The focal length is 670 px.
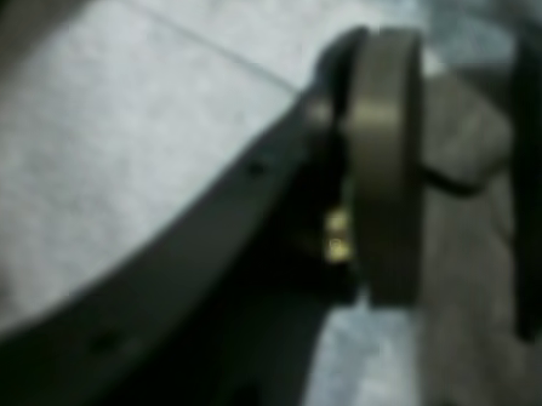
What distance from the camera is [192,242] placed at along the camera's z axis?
0.078 m

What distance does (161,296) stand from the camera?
71 millimetres

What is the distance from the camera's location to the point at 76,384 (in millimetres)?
61

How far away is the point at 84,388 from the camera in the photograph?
6.1cm
